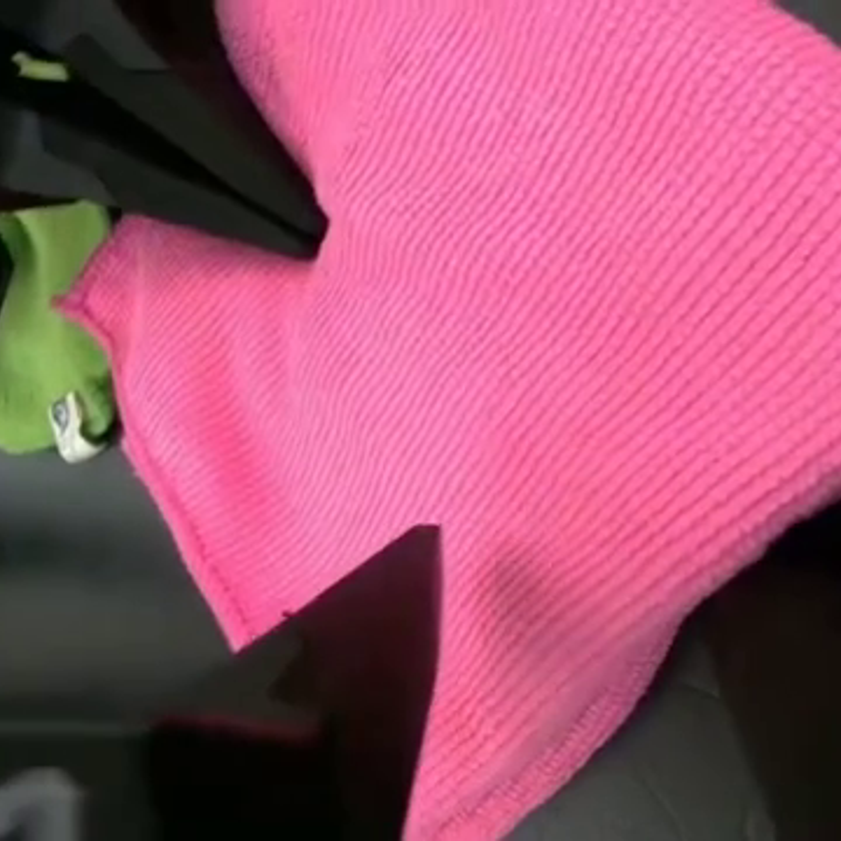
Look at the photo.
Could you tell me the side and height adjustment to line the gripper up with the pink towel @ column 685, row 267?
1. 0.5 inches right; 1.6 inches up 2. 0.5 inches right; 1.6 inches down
1
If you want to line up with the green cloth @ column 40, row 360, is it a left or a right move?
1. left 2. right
1
